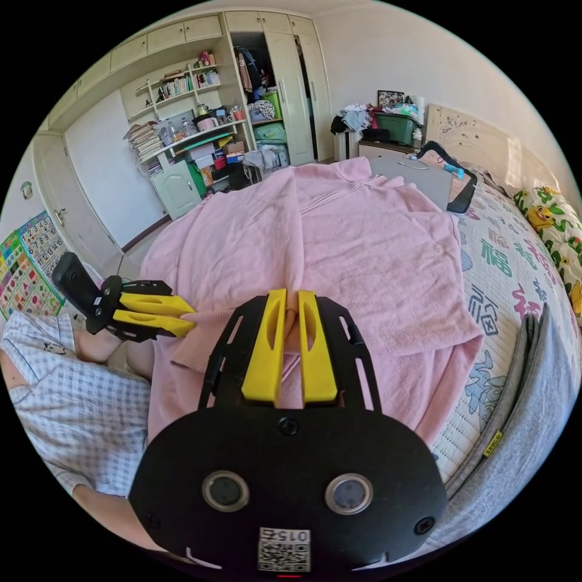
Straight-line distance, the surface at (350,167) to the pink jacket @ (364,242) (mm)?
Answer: Approximately 397 mm.
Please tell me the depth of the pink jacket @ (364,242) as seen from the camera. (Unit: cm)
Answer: Depth: 25.8 cm.
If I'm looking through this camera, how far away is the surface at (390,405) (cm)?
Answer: Its depth is about 13.0 cm.
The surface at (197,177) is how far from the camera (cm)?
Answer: 177.9 cm, roughly.
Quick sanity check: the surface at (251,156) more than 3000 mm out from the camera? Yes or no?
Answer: no
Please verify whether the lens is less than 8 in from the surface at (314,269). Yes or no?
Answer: no
